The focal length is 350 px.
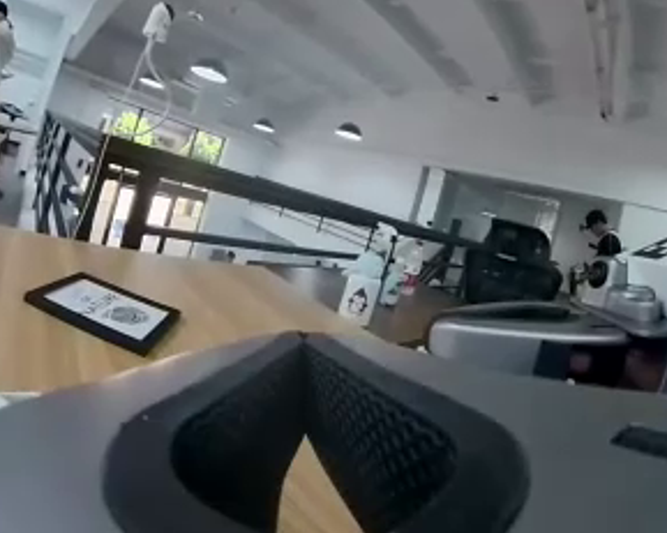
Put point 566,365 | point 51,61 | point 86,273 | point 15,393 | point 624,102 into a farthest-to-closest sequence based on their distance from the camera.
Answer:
point 624,102
point 51,61
point 86,273
point 15,393
point 566,365

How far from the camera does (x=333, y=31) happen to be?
4.214m

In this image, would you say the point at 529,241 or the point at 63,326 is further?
the point at 529,241

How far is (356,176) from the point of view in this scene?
5.949 metres

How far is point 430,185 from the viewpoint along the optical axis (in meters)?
5.758

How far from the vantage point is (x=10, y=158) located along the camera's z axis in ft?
11.186

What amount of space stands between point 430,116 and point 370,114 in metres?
1.110

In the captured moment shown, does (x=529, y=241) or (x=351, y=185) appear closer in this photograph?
(x=529, y=241)

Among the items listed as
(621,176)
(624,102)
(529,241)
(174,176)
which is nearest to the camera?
(174,176)

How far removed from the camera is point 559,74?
3.935 m

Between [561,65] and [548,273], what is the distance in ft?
12.934

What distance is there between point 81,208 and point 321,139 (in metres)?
5.742

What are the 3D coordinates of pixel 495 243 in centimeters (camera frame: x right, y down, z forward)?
(80.4, -8.7, 169.1)

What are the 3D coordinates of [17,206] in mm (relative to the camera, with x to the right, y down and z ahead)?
(-3074, -389, 2638)

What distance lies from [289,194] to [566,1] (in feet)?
11.664

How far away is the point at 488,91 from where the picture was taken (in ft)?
16.495

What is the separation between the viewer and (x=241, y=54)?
17.176 feet

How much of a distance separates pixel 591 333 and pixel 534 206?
6.406 m

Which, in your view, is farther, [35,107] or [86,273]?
[35,107]

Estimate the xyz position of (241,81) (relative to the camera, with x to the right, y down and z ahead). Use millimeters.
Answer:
(-1639, -3212, 5406)

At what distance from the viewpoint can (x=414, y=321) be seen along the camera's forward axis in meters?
1.086

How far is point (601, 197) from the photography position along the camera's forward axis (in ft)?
14.545

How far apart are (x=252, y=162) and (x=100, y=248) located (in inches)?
228.75
